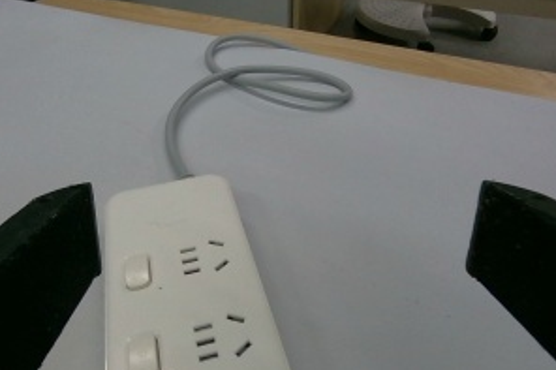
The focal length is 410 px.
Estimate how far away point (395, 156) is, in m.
0.289
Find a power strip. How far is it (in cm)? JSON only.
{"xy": [194, 340], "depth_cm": 16.6}
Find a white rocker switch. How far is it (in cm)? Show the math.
Location: (141, 350)
Edge pixels: (128, 357), (158, 357)
Span in the image = 158 - 128 = 30 px
Actual span ≈ 1.2 cm
Distance from the camera = focal length · actual span / span in the image = 410 · 1.2 / 30 = 16.4 cm
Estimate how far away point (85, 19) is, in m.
0.507
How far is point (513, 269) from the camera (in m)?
0.084
